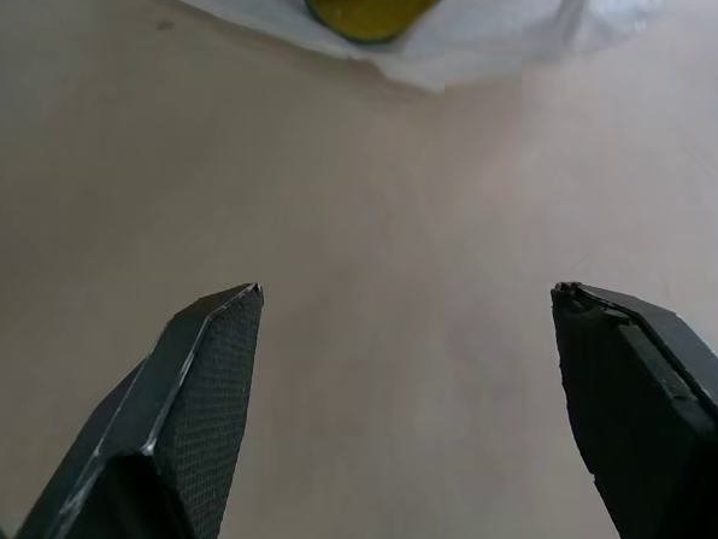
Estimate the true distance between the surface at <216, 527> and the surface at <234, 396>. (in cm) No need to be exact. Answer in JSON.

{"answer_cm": 2}

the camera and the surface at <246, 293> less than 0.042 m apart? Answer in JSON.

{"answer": false}

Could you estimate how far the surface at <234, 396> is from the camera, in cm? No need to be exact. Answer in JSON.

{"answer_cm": 8}

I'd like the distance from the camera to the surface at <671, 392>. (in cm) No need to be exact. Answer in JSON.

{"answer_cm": 6}

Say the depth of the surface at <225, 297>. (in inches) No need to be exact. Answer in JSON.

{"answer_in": 3}

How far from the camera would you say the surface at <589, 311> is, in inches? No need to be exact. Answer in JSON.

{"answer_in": 3}

